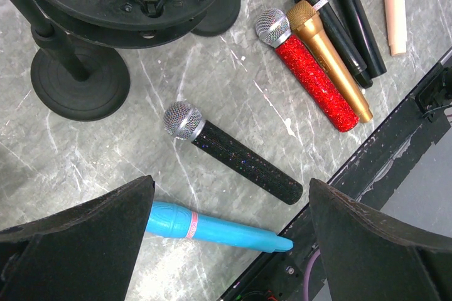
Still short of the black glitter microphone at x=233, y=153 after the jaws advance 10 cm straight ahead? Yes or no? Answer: Yes.
